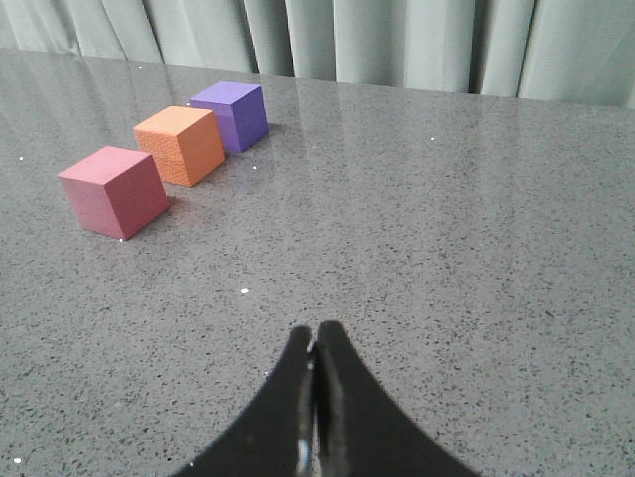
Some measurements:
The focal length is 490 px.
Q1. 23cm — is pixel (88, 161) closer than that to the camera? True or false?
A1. False.

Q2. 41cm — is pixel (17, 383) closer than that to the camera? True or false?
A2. True.

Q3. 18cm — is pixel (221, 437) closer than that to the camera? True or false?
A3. True.

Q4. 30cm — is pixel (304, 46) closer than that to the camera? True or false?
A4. False.

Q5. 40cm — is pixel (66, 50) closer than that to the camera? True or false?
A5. False.

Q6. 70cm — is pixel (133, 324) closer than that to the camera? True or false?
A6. True.

